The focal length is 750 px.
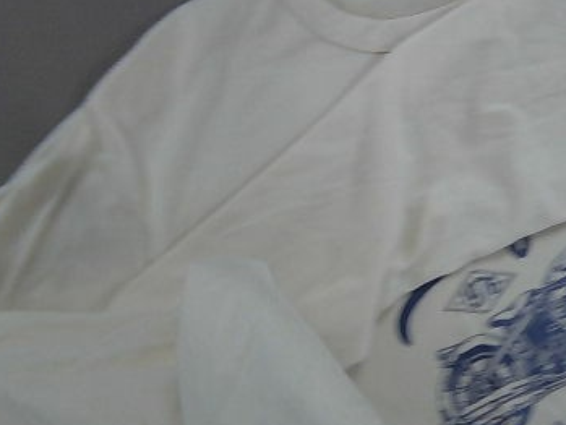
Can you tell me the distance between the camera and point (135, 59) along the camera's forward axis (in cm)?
41.4

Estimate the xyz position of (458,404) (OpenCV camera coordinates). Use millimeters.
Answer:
(89, 98, 376)

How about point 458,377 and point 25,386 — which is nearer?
point 25,386

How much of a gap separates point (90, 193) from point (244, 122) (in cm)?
8.7

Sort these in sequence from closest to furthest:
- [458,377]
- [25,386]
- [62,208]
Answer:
[25,386] < [458,377] < [62,208]

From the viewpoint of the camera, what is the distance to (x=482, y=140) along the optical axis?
38.9 cm

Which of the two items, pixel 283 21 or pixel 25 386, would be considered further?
pixel 283 21

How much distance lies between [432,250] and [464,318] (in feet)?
0.13

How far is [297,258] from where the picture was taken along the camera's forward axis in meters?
0.39

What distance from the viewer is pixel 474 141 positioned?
1.279 ft

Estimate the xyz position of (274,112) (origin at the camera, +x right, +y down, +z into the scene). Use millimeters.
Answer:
(-4, -52, 400)

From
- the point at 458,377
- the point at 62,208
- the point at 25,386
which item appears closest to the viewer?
the point at 25,386

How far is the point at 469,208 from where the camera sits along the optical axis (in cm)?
38.4

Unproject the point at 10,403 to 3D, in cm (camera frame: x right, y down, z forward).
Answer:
(-11.2, 7.9, 32.8)

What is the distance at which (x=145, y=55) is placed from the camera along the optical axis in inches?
16.29

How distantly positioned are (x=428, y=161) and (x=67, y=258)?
0.19 m

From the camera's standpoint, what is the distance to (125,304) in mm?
395

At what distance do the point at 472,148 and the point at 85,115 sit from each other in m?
0.20

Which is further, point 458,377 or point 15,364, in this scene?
point 458,377

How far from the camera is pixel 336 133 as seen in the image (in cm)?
39.5

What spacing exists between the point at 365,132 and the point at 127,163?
0.12 metres

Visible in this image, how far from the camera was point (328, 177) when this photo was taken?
0.39m
